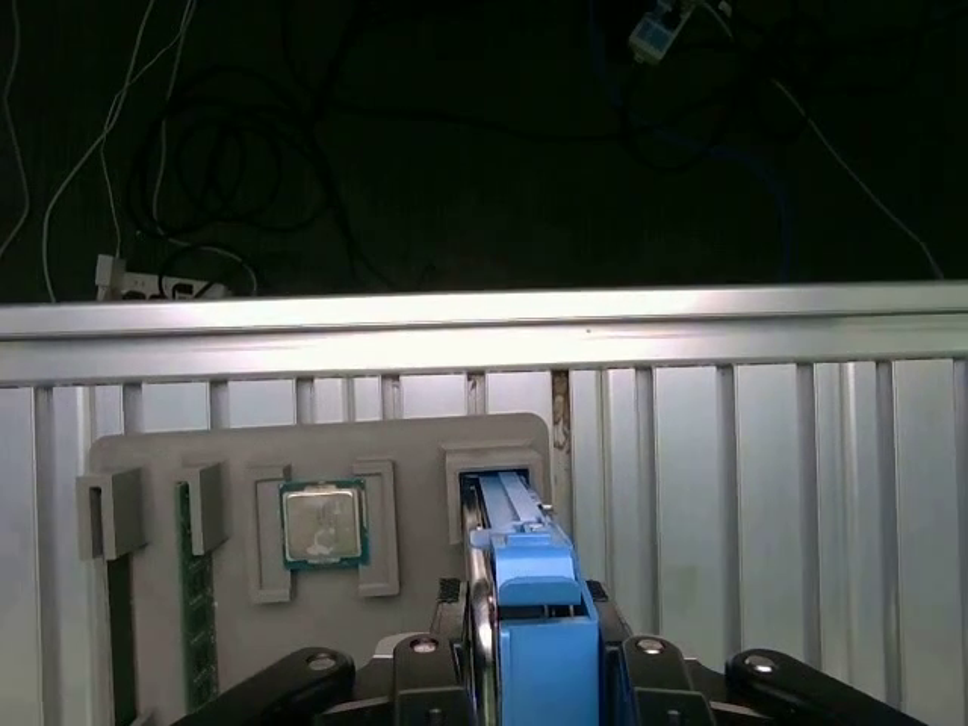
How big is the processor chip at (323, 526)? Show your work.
True size ≈ 3.6 cm
Opposite edges: (321, 482), (326, 565)
Size in the image = sqrt((326 - 321)^2 + (565 - 482)^2) = 83 px
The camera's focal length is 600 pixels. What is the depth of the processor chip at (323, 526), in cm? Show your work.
Distance = focal length * true size / size in the image = 600 * 3.6 / 83 = 26.0 cm
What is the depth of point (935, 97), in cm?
115.5
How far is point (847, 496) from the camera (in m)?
0.29
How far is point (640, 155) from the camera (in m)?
1.13
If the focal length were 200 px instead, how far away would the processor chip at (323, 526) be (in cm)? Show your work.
Distance = focal length * true size / size in the image = 200 * 3.6 / 83 = 8.7 cm
